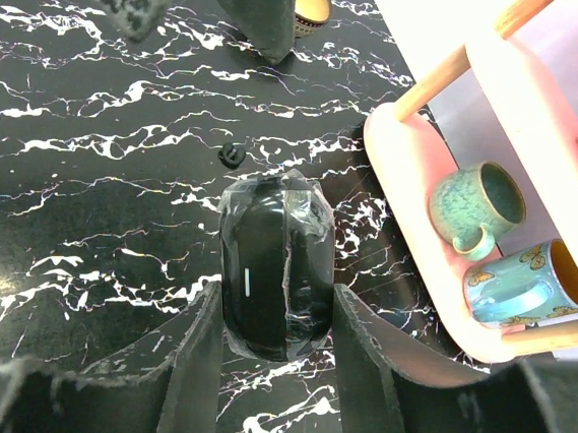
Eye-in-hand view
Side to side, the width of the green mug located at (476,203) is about 4.8 inches.
